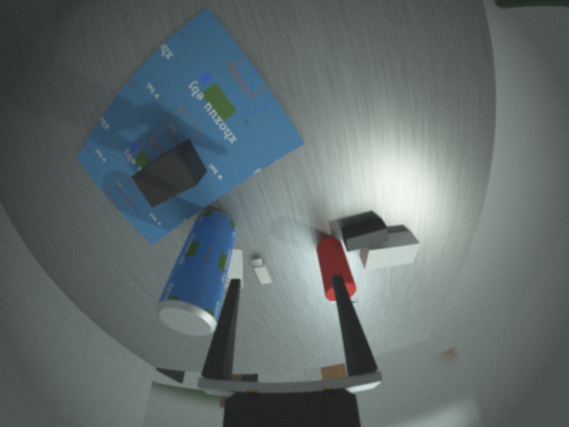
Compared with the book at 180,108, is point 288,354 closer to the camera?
Nope.
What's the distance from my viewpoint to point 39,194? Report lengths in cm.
22.2 cm.
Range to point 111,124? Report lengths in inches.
7.0 in.
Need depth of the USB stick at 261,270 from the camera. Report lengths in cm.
29.4 cm.
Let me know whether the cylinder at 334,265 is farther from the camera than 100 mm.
Yep.
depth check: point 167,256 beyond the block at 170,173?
Yep.
